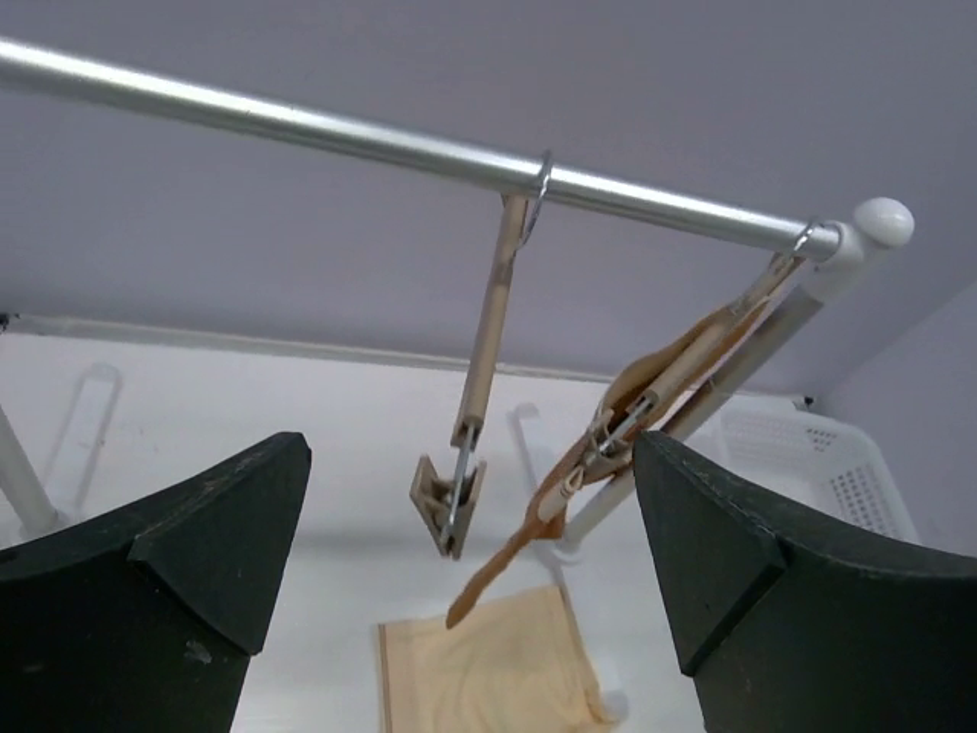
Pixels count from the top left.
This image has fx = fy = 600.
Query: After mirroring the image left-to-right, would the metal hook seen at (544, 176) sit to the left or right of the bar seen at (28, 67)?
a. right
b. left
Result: b. left
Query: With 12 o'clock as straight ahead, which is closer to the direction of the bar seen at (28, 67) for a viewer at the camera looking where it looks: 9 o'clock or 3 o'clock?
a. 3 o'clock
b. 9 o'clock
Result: b. 9 o'clock
